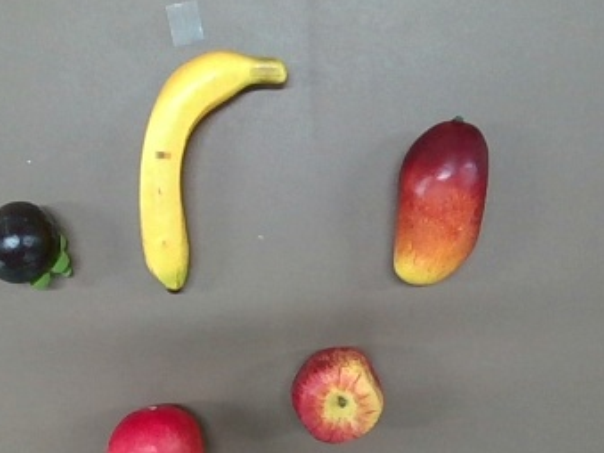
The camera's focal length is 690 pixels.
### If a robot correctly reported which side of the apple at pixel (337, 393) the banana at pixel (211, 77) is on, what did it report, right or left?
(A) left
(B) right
(A) left

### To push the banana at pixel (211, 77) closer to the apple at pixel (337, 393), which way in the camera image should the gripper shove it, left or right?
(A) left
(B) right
(B) right

